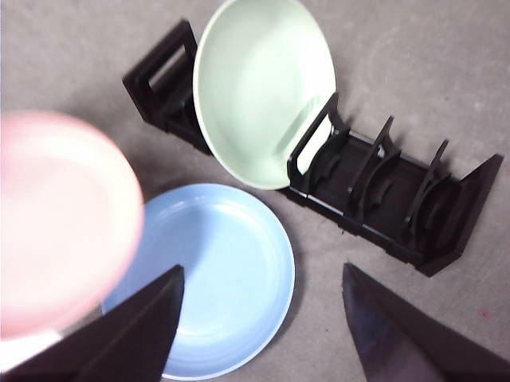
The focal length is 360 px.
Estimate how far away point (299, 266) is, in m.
0.394
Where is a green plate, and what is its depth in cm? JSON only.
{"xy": [263, 88], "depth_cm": 39.9}
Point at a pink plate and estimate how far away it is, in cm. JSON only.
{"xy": [63, 215], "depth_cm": 34.4}
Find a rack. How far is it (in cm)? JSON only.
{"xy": [398, 207], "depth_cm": 41.0}
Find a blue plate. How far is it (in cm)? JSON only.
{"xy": [216, 270], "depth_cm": 39.0}
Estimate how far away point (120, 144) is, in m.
0.476
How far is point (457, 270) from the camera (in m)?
0.382
